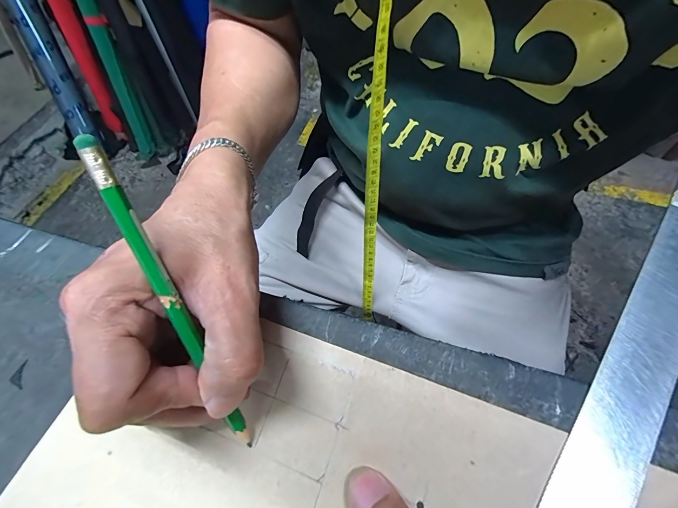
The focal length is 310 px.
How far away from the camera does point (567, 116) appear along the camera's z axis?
0.835 feet

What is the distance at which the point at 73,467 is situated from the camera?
0.520 ft

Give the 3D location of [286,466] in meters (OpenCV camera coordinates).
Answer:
(-0.026, 0.104, 0.151)

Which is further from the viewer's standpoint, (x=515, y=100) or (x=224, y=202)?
(x=515, y=100)

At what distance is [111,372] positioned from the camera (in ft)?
0.359

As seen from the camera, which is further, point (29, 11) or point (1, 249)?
point (29, 11)

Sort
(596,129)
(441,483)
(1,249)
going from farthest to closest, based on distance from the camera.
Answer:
(596,129) → (1,249) → (441,483)

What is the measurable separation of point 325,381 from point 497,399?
0.088 metres

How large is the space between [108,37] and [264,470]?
1902 mm

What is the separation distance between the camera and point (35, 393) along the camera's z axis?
179 millimetres

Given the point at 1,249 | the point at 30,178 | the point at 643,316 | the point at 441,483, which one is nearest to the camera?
the point at 441,483

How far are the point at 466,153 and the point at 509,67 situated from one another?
0.070m

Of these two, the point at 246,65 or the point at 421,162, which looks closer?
the point at 246,65

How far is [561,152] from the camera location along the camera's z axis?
0.869 feet

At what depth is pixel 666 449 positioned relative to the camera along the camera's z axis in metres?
0.141

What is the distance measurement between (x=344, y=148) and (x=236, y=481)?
324 millimetres

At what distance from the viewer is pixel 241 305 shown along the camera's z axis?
136 mm

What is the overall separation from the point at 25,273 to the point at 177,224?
0.168m

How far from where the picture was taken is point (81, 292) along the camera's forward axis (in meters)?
0.116

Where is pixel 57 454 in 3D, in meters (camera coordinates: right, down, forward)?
(-0.147, 0.104, 0.161)

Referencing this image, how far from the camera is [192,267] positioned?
13.7cm

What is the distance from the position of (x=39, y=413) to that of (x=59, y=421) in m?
0.018

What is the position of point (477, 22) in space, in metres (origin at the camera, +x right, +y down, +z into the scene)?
(0.092, -0.153, 0.204)
